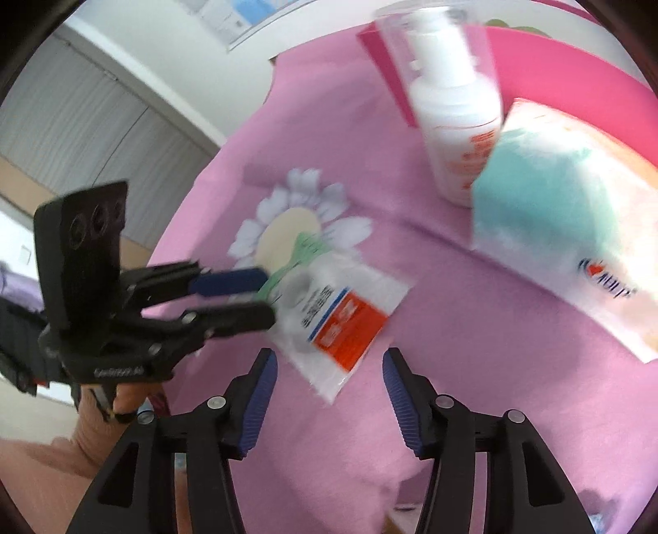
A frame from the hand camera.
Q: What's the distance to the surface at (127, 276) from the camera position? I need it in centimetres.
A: Approximately 15.1 centimetres
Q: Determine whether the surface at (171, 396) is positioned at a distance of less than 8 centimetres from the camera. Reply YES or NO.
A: NO
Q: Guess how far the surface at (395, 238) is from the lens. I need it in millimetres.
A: Approximately 145 millimetres
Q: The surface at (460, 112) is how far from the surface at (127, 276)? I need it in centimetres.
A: Approximately 23.1 centimetres
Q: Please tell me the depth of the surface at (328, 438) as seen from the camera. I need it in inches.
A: Approximately 4.7 inches
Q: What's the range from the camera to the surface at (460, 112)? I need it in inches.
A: Approximately 2.7 inches
